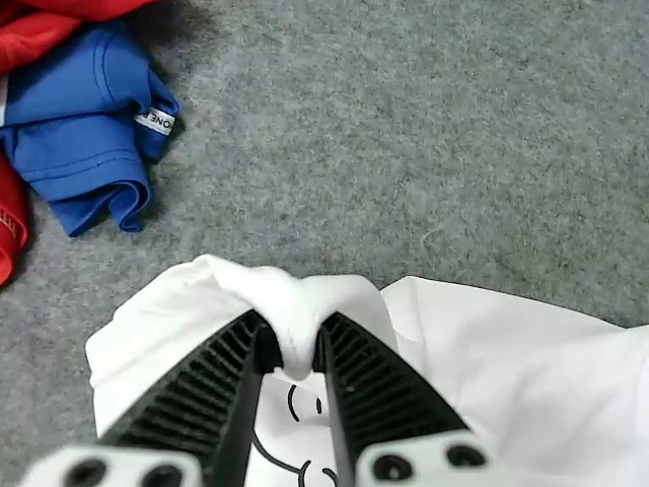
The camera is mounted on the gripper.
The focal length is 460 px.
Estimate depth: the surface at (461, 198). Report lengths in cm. 25.5 centimetres
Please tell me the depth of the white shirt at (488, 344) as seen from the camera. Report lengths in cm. 21.9 centimetres
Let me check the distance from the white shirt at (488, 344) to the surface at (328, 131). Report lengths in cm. 14.5 centimetres
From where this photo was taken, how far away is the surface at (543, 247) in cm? 24.6 centimetres
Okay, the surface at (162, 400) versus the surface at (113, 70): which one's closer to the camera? The surface at (162, 400)
